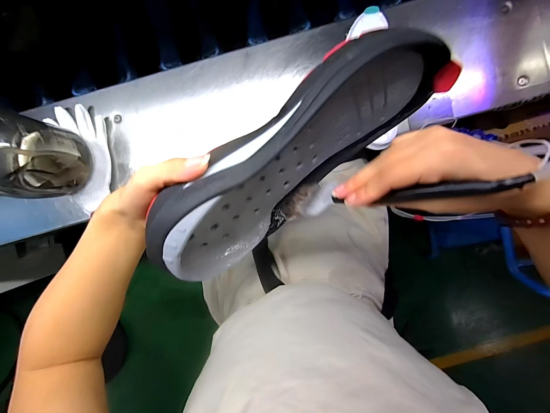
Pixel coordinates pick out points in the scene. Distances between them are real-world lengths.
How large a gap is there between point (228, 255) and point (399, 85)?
24.3cm

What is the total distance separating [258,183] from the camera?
8.65 inches

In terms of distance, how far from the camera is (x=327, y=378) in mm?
164

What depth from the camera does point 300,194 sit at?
257 mm

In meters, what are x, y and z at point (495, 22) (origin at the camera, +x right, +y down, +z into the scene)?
(0.399, -0.332, 0.449)

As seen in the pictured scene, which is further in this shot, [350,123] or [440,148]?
[350,123]

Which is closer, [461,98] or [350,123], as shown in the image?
[350,123]

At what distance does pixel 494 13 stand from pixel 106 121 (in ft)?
2.432

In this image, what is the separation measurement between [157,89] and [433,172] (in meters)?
0.495

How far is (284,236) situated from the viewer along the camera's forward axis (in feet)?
1.281

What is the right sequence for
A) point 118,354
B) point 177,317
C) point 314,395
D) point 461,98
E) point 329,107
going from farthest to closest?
point 177,317, point 118,354, point 461,98, point 329,107, point 314,395

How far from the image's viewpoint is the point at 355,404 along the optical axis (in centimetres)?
14.5

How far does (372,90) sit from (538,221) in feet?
0.544

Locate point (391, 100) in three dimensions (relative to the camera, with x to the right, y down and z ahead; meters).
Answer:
(0.125, -0.114, 0.267)

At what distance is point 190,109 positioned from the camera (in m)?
0.489

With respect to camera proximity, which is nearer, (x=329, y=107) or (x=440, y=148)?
(x=440, y=148)

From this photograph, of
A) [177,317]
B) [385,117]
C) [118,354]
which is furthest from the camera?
[177,317]

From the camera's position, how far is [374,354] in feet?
0.634

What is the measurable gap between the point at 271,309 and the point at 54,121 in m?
0.535

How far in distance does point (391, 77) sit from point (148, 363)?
5.171 feet

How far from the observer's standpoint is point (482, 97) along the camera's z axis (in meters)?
0.474

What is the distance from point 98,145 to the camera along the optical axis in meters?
0.478

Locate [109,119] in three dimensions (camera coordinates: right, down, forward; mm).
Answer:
(-321, -168, 484)
